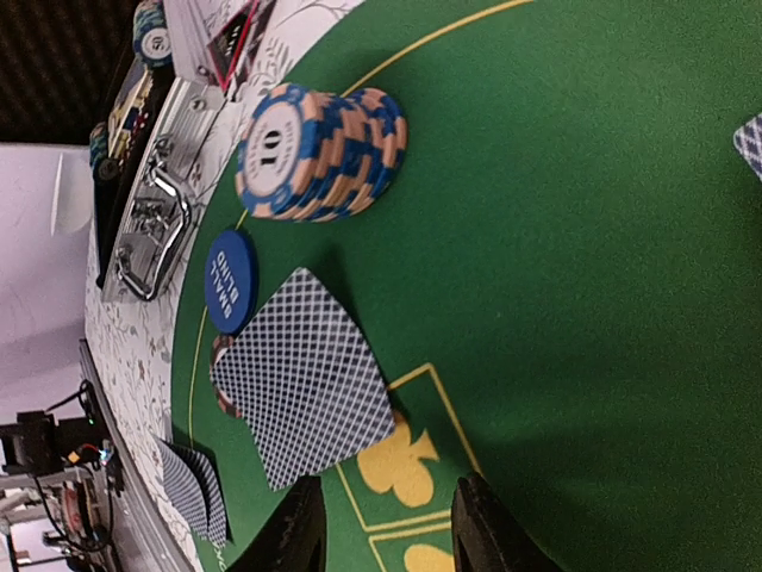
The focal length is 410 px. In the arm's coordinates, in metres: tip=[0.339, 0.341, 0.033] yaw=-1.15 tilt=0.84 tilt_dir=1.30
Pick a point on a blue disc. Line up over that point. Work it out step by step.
Blue disc: pixel (231, 273)
Where the gripper would land: (431, 469)
Offset right in the image ≈ -0.101 m
Offset up in the image ≈ 0.064 m
Image right, in the arm's axes = (cos(yaw), sin(yaw)) = (cos(-1.15), sin(-1.15)) = (0.408, -0.913)
Image up, in the arm's axes = (-sin(yaw), cos(yaw)) = (0.913, 0.408)
Move = offset right × image right + offset up × image up = -0.101 × (0.408, -0.913) + 0.064 × (0.913, 0.408) = (0.017, 0.118) m
Target = tip + move = (0.339, 0.341) + (0.017, 0.118) = (0.356, 0.459) m
Length of the move = √(0.017² + 0.118²) = 0.119 m
Lined up to begin with (within 0.02 m)? 0.119 ≥ 0.02, so no
